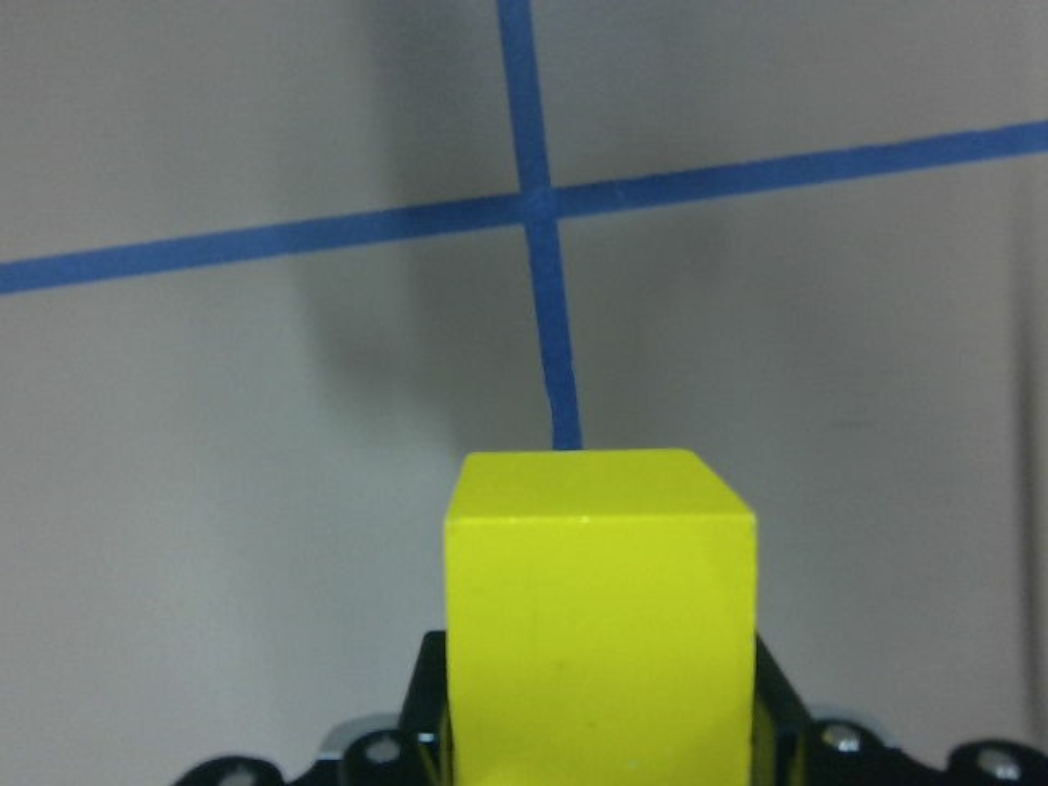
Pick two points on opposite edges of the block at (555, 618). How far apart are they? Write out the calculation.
Actual size: about 5.1 cm
Opposite edges: (447, 618), (754, 618)
Size in pixels = 754 - 447 = 307 px
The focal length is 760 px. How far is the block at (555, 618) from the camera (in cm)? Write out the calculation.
Distance from the camera = focal length * actual size / size in pixels = 760 * 5.1 / 307 = 12.6 cm
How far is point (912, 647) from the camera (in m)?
0.27
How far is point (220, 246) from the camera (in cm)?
23.9
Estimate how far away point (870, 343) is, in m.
0.25
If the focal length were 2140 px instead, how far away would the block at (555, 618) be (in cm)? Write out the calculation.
Distance from the camera = focal length * actual size / size in pixels = 2140 * 5.1 / 307 = 35.6 cm
